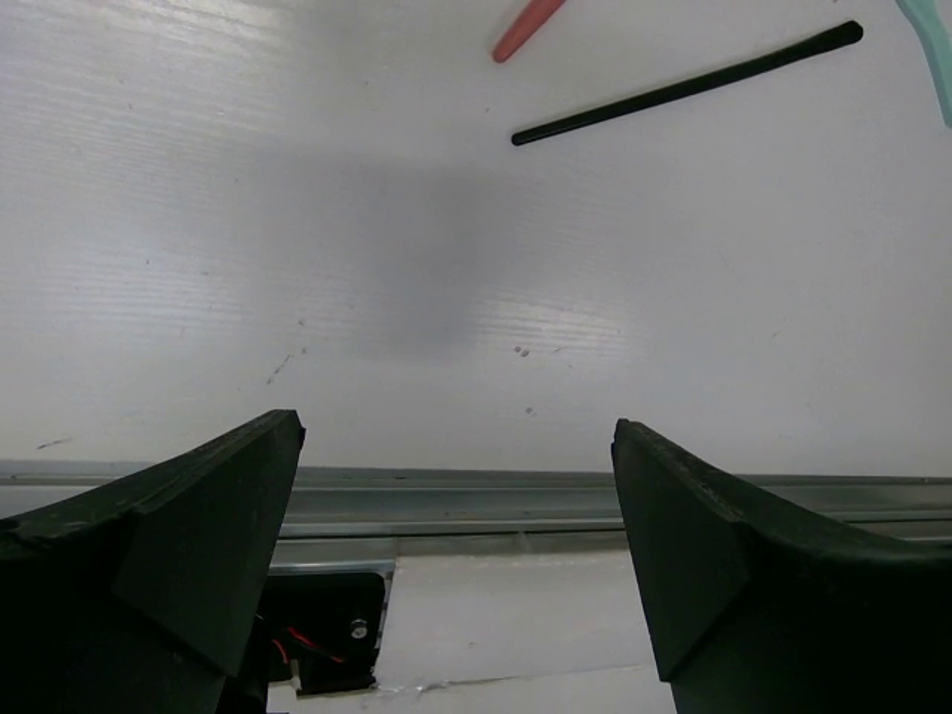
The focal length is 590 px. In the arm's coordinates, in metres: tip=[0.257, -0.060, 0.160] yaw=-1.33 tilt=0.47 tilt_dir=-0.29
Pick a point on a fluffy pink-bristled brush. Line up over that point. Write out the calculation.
Fluffy pink-bristled brush: pixel (533, 23)
Going straight down, the gripper lands at: (386, 254)
Error right in the image: about 0.066 m
Error up in the image: about 0.098 m
Image right, in the arm's axes = (cos(yaw), sin(yaw)) = (cos(-1.33), sin(-1.33)) = (0.238, -0.971)
Image up, in the arm's axes = (-sin(yaw), cos(yaw)) = (0.971, 0.238)
Move = error right * image right + error up * image up = 0.066 * (0.238, -0.971) + 0.098 * (0.971, 0.238) = (0.111, -0.041) m
Target = tip + move = (0.257, -0.060) + (0.111, -0.041) = (0.368, -0.101) m
Length of the move = sqrt(0.111^2 + (-0.041)^2) = 0.118 m
Lined up before the move (within 0.02 m)? 0.118 >= 0.02, so no
